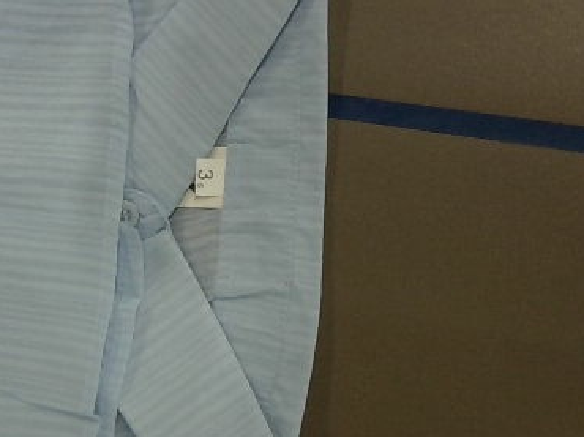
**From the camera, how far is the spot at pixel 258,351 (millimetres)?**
286 mm

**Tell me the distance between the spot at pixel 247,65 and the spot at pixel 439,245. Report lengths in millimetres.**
104 mm

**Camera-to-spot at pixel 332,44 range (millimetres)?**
295 mm

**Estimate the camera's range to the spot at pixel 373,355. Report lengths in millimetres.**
283 mm

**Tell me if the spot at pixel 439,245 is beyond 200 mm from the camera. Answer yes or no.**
yes

